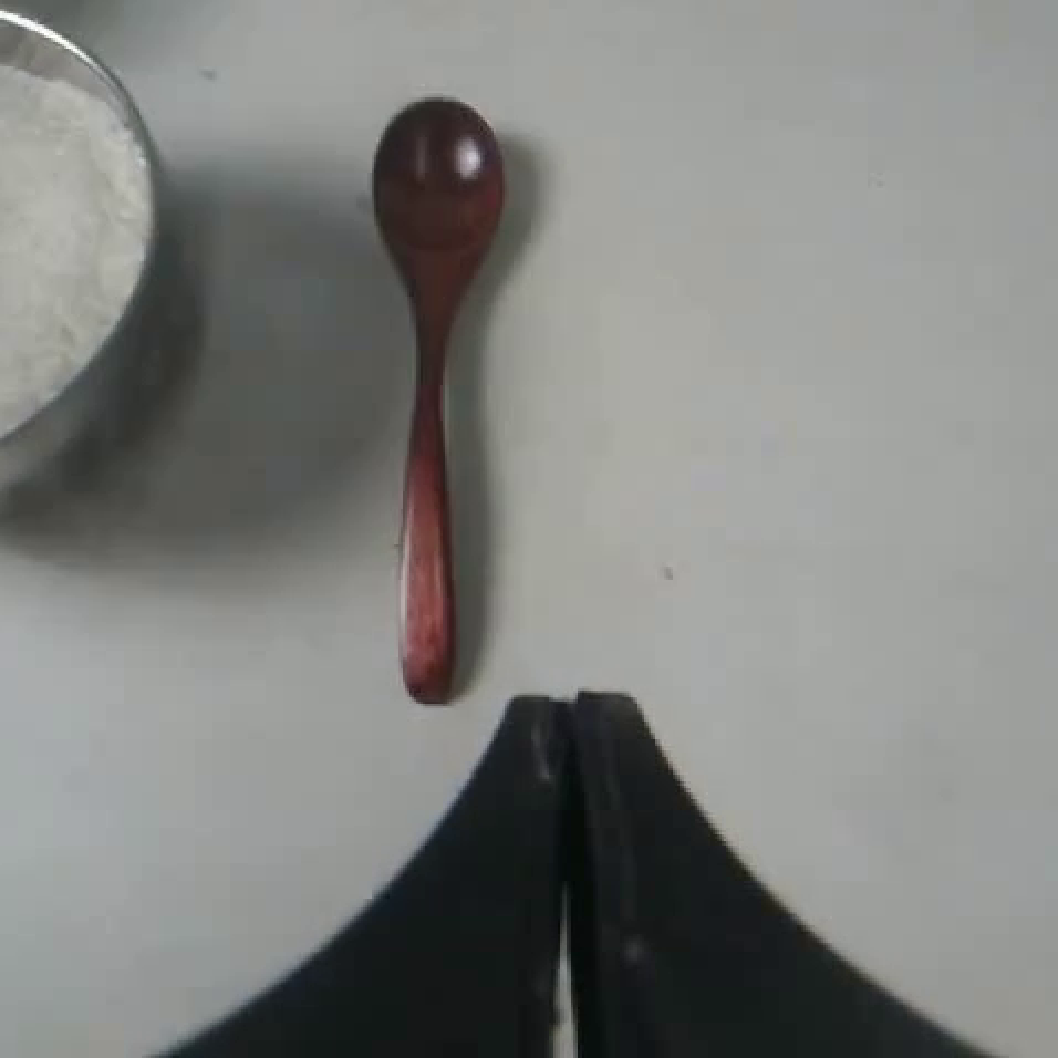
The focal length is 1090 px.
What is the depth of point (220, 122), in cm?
34.9
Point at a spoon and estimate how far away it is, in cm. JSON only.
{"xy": [439, 171], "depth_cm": 32.4}
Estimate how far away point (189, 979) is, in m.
0.26
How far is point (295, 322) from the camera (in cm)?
32.4
